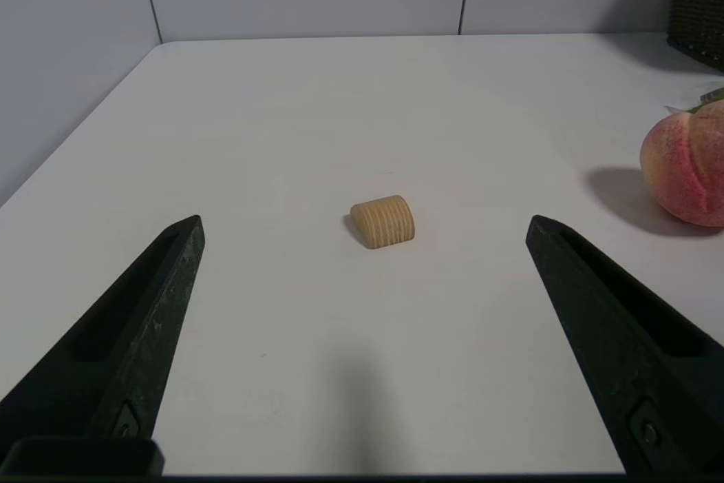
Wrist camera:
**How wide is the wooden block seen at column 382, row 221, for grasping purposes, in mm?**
37 mm, roughly.

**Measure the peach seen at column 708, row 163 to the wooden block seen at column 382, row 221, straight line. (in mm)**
Looks like 200 mm.

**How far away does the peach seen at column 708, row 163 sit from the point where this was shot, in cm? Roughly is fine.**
The peach seen at column 708, row 163 sits about 27 cm away.

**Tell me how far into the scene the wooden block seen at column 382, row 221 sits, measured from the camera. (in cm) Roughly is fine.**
Roughly 29 cm from the viewpoint.

